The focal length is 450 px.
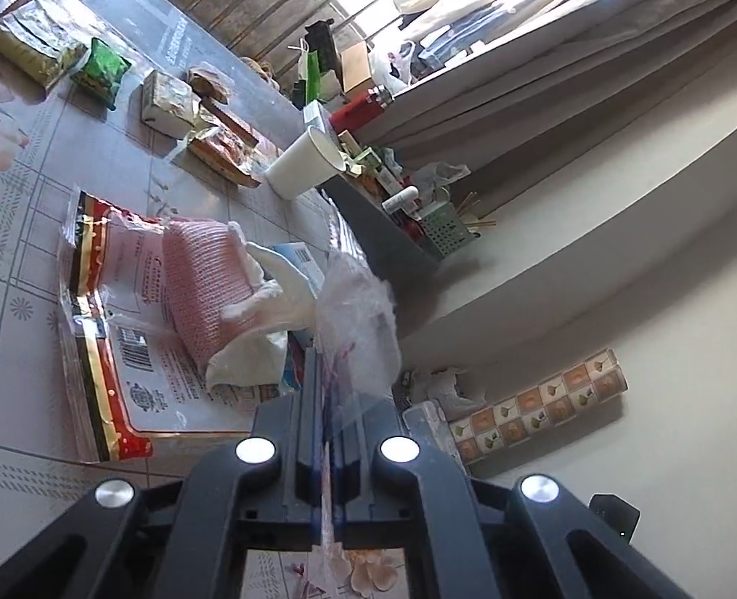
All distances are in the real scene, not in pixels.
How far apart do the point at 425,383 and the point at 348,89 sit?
1167 mm

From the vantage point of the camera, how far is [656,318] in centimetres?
160.2

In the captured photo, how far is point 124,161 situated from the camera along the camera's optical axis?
12.93 inches

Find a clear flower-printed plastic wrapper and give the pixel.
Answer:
[358,320]

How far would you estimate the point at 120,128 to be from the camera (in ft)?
1.115

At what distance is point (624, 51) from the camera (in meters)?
1.108

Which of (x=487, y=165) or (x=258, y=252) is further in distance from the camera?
(x=487, y=165)

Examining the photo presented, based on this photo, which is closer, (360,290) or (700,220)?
(360,290)

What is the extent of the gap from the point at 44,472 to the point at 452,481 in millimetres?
209

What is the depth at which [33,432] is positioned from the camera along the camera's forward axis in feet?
0.574

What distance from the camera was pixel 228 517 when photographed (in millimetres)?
63

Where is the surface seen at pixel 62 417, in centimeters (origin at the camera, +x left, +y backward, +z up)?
(16.3, -19.6, -6.9)

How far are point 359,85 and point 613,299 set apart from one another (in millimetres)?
1369

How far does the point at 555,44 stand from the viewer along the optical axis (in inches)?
44.05

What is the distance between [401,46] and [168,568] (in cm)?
190.5

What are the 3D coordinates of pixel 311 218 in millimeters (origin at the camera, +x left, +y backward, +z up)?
(77, -601, 110)

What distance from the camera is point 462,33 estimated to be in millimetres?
1529

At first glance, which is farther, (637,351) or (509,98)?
(637,351)
